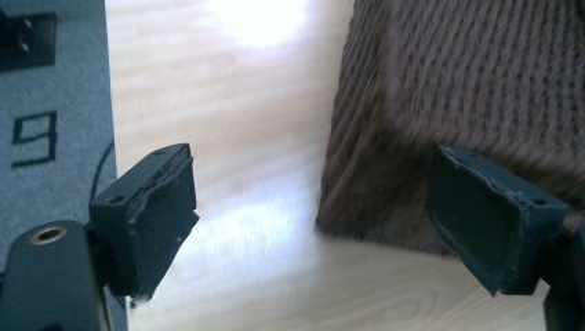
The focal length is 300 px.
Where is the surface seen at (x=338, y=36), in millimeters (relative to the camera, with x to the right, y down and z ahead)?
(47, -130, 301)

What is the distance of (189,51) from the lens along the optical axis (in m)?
0.279

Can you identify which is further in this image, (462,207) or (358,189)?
(358,189)

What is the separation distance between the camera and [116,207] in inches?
2.64

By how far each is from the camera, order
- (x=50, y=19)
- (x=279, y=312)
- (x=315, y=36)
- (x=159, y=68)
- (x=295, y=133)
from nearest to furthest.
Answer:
(x=279, y=312) < (x=295, y=133) < (x=159, y=68) < (x=315, y=36) < (x=50, y=19)

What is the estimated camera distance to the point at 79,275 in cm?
5.6

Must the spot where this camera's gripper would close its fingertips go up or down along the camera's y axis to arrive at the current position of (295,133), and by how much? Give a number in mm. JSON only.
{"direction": "up", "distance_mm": 28}

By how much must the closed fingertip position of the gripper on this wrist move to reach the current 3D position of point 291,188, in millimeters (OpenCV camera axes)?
(-10, 15, 109)

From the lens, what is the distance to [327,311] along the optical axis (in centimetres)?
18.4

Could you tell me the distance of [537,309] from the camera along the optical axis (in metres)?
0.191

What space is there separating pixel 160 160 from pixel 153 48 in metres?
0.236

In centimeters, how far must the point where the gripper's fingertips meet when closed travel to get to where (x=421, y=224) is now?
9.3

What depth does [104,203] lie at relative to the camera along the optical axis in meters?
0.068

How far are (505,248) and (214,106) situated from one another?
22.4 centimetres

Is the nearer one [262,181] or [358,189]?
[358,189]

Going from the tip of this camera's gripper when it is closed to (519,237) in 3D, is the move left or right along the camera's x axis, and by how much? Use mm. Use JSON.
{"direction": "right", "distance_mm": 43}

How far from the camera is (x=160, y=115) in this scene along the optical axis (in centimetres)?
24.3

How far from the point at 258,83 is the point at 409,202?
16.9cm

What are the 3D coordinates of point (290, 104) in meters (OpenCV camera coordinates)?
(-0.002, -0.053, 0.257)

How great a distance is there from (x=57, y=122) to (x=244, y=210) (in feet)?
3.465

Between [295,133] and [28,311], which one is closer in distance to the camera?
[28,311]

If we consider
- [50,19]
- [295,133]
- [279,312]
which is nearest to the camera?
[279,312]

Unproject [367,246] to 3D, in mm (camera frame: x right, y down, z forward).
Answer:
(51, 55, 204)

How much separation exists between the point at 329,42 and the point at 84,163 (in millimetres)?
904

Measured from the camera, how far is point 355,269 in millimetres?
196

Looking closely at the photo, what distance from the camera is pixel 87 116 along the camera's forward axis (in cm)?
97.5
